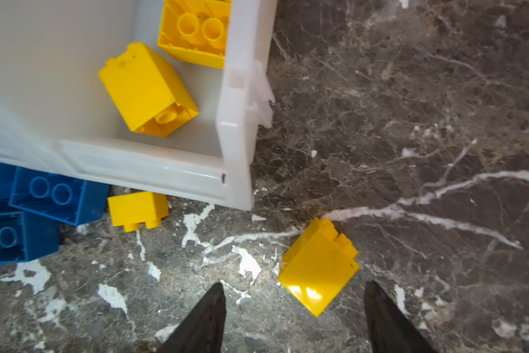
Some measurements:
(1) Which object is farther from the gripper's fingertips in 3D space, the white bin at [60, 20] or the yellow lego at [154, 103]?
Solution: the white bin
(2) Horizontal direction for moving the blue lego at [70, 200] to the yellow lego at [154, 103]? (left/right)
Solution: right
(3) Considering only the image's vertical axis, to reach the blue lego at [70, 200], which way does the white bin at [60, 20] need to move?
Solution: down
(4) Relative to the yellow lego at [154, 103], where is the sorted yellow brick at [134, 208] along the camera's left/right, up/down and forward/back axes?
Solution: left 1.1 in / down 2.4 in / forward 0.9 in
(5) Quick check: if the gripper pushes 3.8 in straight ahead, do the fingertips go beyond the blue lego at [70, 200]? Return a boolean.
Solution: true
